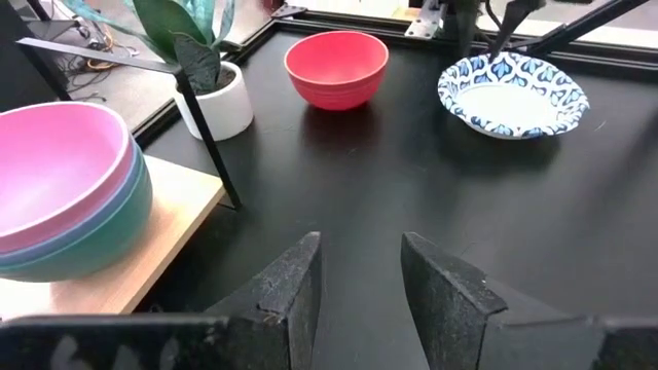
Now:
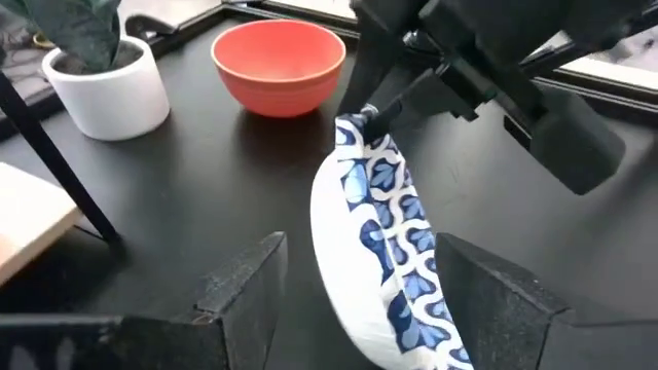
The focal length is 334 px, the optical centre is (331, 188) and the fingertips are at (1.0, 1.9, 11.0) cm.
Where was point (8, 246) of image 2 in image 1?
[182, 222]
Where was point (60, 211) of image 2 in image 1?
[212, 190]
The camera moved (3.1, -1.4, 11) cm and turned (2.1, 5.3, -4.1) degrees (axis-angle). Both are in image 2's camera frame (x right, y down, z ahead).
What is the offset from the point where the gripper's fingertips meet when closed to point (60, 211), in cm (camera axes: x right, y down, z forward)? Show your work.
Same point in image 1: (212, 190)
Lens distortion: small
With the camera's turn undone = (212, 190) rotated by (-2.1, -5.3, 4.1) degrees = (176, 193)
Parallax in x = 176 - 60 = 116 px
Pixels from centre = 176 - 331 = -155 px
Depth = (focal length · move right - pixels from centre · move ahead) / parallax = (334 · 3.1 - (-155) · 11) / 116 = (1035.4 - (-1705)) / 116 = 2740.4 / 116 = 23.6 cm
Right of the camera ≈ -19.5 cm
Down from the camera ≈ 1.6 cm
From the fingertips = (right, down, depth) - fingertips = (-19.5, 1.6, 23.6) - (1.0, 1.9, 11.0) = (-20.5, -0.3, 12.6) cm
Between the fingers? no
